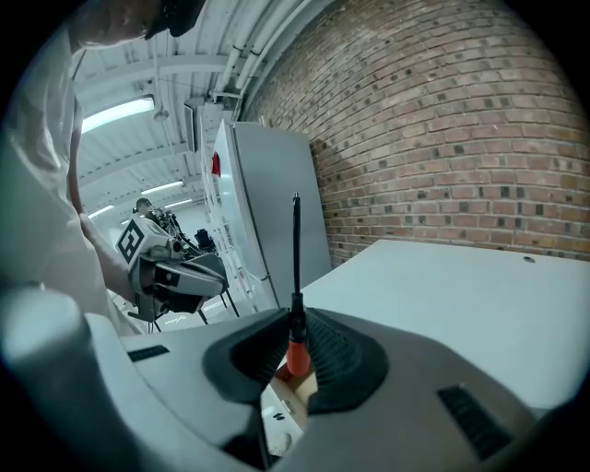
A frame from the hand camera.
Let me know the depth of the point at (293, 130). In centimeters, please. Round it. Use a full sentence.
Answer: Looking through the camera, the point at (293, 130) is about 101 cm away.
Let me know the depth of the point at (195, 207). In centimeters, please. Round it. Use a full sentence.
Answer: Looking through the camera, the point at (195, 207) is about 427 cm away.
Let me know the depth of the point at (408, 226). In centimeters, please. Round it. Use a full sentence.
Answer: Looking through the camera, the point at (408, 226) is about 59 cm away.
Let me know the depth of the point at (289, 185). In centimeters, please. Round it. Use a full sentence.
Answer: Looking through the camera, the point at (289, 185) is about 79 cm away.
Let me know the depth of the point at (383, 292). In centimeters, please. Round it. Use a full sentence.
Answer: Looking through the camera, the point at (383, 292) is about 35 cm away.
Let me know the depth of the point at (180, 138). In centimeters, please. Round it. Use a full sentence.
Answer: Looking through the camera, the point at (180, 138) is about 198 cm away.
